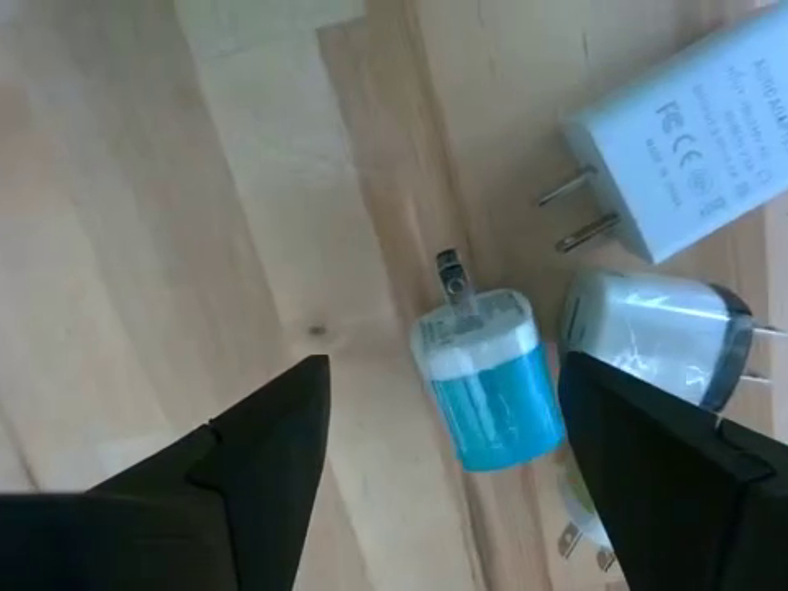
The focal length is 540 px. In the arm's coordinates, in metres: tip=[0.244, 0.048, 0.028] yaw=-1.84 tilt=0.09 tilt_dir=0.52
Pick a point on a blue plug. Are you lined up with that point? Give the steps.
Blue plug: pixel (491, 376)
Where the gripper would land: (457, 362)
Error right in the image ~ 0.008 m
Error up in the image ~ -0.004 m
Image right, in the arm's axes = (cos(yaw), sin(yaw)) = (cos(-1.84), sin(-1.84)) = (-0.266, -0.964)
Image up, in the arm's axes = (-sin(yaw), cos(yaw)) = (0.964, -0.266)
Move = error right * image right + error up * image up = 0.008 * (-0.266, -0.964) + (-0.004) * (0.964, -0.266) = (-0.006, -0.007) m
Goal = tip + move = (0.244, 0.048) + (-0.006, -0.007) = (0.238, 0.041) m
Distance to move = sqrt((-0.006)**2 + (-0.007)**2) = 0.009 m
Lined up (within 0.02 m)? 0.009 < 0.02, so yes
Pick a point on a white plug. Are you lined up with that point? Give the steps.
White plug: pixel (701, 128)
Where the gripper would land: (457, 362)
Error right in the image ~ 0.049 m
Error up in the image ~ 0.050 m
Image right, in the arm's axes = (cos(yaw), sin(yaw)) = (cos(-1.84), sin(-1.84)) = (-0.266, -0.964)
Image up, in the arm's axes = (-sin(yaw), cos(yaw)) = (0.964, -0.266)
Move = error right * image right + error up * image up = 0.049 * (-0.266, -0.964) + 0.050 * (0.964, -0.266) = (0.035, -0.061) m
Goal = tip + move = (0.244, 0.048) + (0.035, -0.061) = (0.279, -0.013) m
Distance to move = sqrt(0.035**2 + (-0.061)**2) = 0.070 m
Lined up (within 0.02 m)? 0.070 >= 0.02, so no
